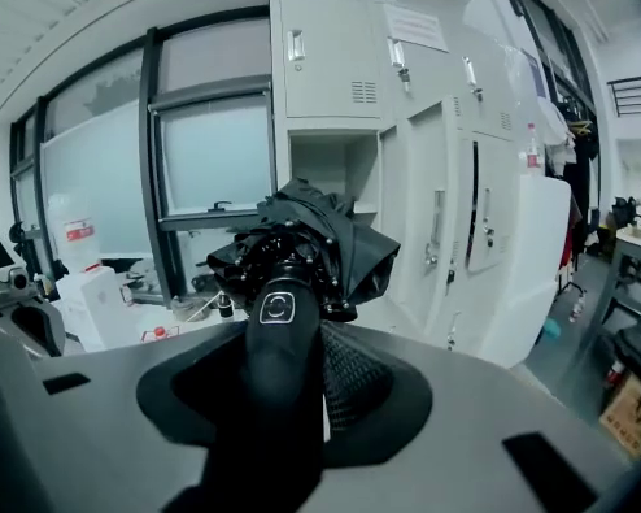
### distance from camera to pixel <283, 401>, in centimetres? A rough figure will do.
8 cm

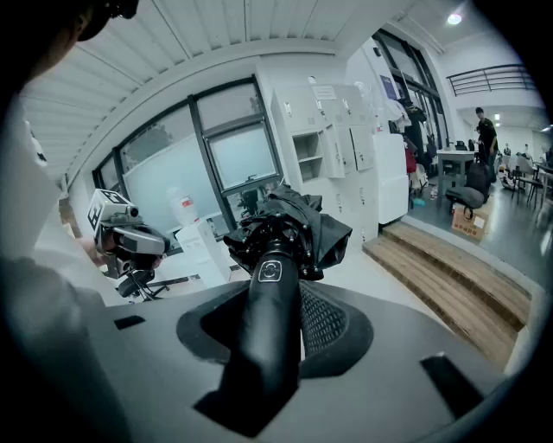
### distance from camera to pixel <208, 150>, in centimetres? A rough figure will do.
150 cm

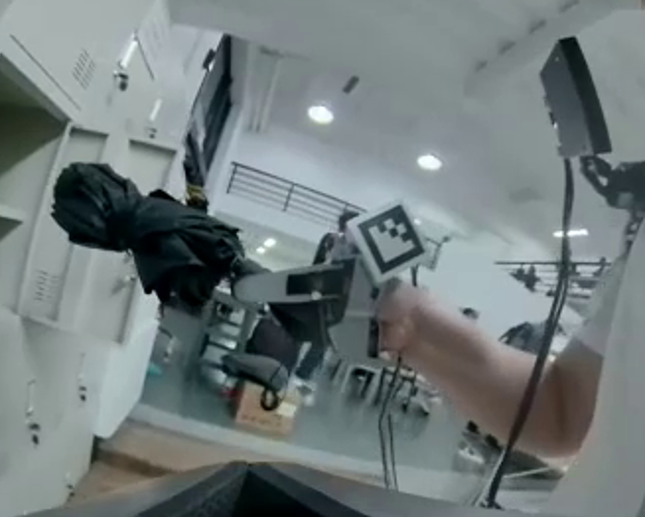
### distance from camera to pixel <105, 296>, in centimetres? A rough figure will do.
47 cm

